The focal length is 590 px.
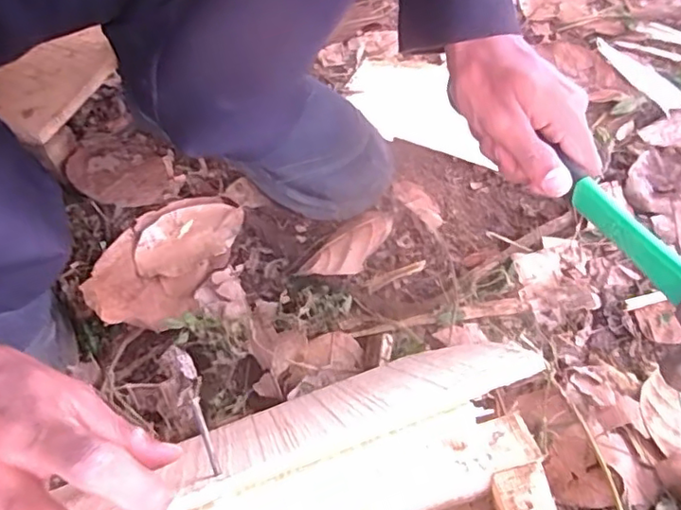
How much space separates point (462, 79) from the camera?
1.221 feet

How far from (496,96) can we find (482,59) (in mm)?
27

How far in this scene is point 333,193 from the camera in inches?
17.75

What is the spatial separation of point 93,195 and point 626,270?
1.319 feet

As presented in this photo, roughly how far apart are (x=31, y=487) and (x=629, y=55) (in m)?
0.55

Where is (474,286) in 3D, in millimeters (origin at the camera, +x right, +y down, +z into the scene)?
(94, 22, 408)

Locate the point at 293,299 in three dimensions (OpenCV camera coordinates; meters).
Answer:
(-0.032, 0.032, 0.420)

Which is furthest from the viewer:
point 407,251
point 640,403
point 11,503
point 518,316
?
point 407,251

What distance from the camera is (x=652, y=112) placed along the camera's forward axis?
1.608 ft

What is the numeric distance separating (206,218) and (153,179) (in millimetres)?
64

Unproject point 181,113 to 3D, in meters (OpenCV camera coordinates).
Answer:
(-0.108, -0.097, 0.423)

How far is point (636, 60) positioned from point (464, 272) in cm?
27.9

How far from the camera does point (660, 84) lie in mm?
502

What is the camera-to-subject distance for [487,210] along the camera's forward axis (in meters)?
0.46

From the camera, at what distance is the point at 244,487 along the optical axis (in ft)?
0.84

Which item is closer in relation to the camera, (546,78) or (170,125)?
(546,78)

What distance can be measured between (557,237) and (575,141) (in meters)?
0.09

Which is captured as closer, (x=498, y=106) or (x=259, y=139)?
(x=498, y=106)

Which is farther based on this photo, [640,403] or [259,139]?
[259,139]

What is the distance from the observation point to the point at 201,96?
39.7cm

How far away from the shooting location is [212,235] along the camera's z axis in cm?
46.0

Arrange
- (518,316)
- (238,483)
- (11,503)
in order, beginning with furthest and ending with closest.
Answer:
(518,316)
(238,483)
(11,503)

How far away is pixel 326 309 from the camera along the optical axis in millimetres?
405
